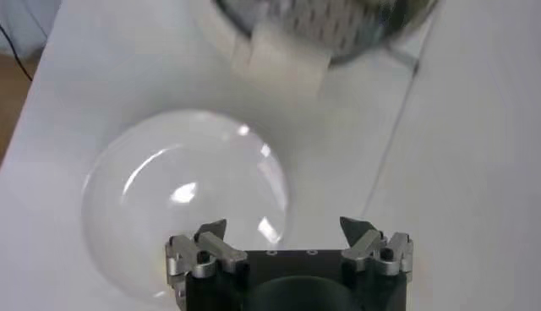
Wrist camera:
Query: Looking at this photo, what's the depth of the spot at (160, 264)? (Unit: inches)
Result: 17.5 in
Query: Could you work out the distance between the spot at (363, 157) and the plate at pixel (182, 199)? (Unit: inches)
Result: 13.8 in
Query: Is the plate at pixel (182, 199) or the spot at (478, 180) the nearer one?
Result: The plate at pixel (182, 199)
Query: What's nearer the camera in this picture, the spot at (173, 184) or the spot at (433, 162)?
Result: The spot at (173, 184)
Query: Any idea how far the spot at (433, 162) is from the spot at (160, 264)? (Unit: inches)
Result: 23.3 in
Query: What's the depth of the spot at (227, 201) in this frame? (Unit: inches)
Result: 18.6 in
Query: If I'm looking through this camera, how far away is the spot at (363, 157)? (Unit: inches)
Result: 22.0 in
